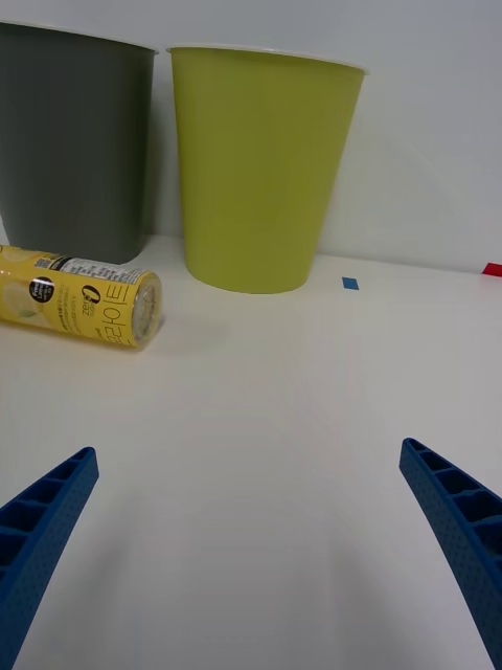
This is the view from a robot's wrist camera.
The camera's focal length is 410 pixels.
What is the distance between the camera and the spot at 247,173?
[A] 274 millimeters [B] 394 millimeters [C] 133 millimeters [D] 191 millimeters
B
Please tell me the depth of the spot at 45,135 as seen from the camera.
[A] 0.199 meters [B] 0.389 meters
B
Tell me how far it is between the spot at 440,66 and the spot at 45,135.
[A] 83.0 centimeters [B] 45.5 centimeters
B
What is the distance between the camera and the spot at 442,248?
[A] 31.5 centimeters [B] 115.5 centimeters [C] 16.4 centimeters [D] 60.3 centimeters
D
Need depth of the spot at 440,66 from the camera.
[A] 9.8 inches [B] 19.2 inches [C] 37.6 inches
B
